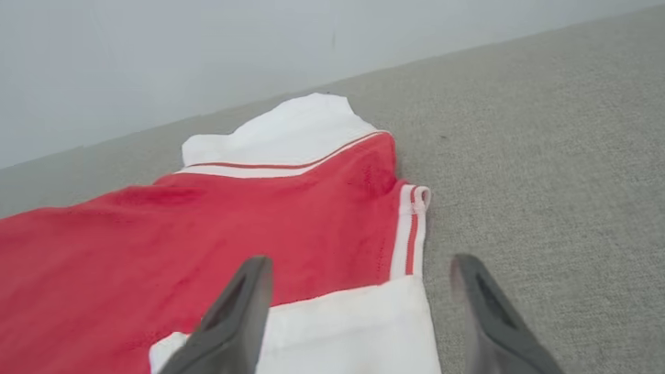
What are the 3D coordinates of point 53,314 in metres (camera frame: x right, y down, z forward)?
(-0.147, 0.068, 0.247)

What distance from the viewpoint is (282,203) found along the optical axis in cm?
25.7

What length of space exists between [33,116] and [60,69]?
4.00 inches

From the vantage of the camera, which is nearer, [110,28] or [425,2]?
[425,2]

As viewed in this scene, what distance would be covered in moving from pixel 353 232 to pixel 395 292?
0.136 ft

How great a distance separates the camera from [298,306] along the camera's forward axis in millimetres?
190

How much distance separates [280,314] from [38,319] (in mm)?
149

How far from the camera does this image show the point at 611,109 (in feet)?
0.804

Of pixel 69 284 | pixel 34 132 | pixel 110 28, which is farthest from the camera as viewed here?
pixel 34 132

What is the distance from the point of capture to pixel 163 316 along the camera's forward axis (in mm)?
218

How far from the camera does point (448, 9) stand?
526 millimetres

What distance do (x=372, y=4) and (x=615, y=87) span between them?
337 millimetres

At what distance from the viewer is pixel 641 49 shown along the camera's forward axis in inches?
11.55

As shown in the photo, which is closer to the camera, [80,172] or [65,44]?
[80,172]

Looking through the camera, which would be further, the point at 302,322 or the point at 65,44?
the point at 65,44

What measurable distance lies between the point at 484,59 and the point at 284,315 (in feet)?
0.890

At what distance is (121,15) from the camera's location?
588 millimetres

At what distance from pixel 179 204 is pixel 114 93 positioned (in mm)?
442

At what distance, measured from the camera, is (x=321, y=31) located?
22.22 inches

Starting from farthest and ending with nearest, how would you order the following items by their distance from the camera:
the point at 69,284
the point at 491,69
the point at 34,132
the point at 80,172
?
the point at 34,132
the point at 80,172
the point at 491,69
the point at 69,284

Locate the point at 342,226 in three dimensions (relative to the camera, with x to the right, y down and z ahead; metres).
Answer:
(0.005, 0.019, 0.214)

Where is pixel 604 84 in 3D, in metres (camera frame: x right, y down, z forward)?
(0.168, -0.064, 0.269)

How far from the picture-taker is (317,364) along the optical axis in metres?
0.167
